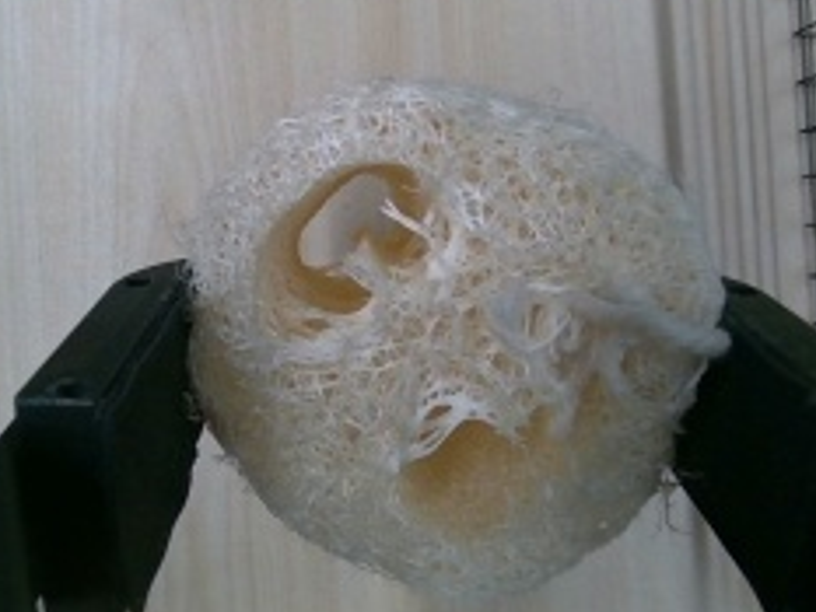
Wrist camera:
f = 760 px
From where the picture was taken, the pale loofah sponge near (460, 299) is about 7 centimetres away.
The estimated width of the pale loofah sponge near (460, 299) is 5 centimetres.
